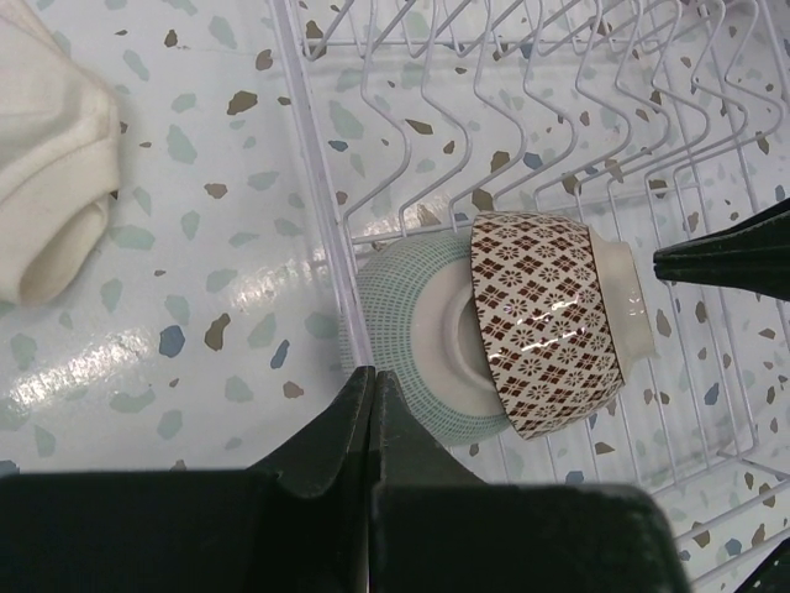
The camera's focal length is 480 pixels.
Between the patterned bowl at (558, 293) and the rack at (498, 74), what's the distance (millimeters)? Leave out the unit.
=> 196
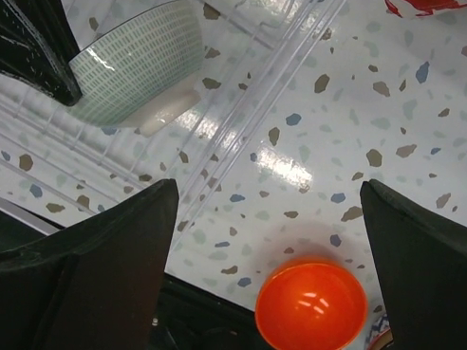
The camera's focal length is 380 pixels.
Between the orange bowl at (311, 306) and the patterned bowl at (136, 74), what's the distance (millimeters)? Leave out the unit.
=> 324
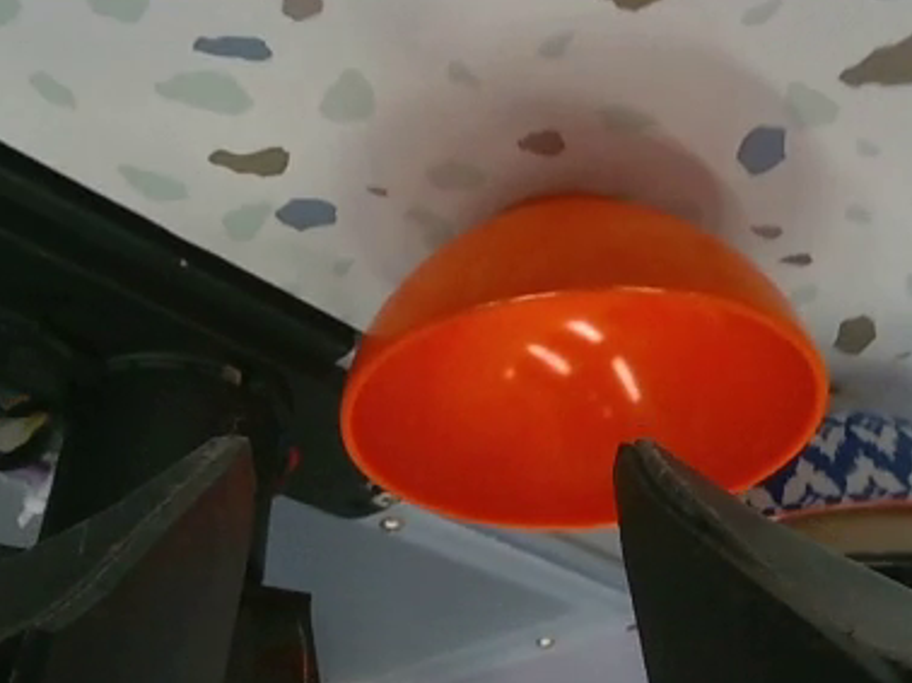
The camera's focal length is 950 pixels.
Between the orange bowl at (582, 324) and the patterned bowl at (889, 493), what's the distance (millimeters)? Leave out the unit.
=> 96
